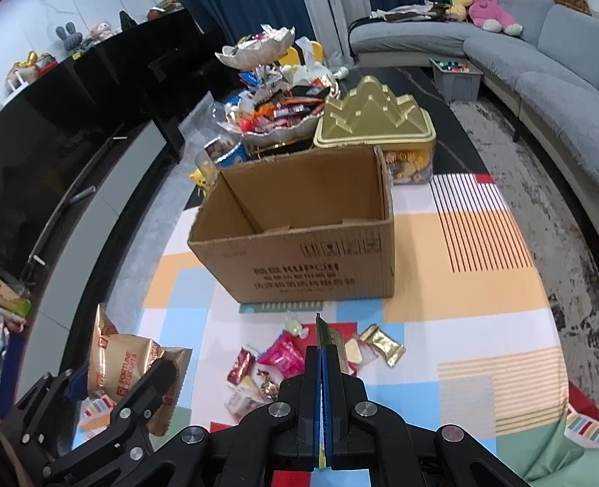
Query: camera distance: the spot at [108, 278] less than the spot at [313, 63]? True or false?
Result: false
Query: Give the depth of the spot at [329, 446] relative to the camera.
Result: ~2.5 inches
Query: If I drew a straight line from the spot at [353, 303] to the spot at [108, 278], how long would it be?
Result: ~55.3 inches
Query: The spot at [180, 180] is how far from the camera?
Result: ~64.5 inches
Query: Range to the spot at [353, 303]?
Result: ~14.7 inches
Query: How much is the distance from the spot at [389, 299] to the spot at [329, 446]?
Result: ~12.7 inches
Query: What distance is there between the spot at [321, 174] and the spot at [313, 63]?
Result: ~23.7 inches
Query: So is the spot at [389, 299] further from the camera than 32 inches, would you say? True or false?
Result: false
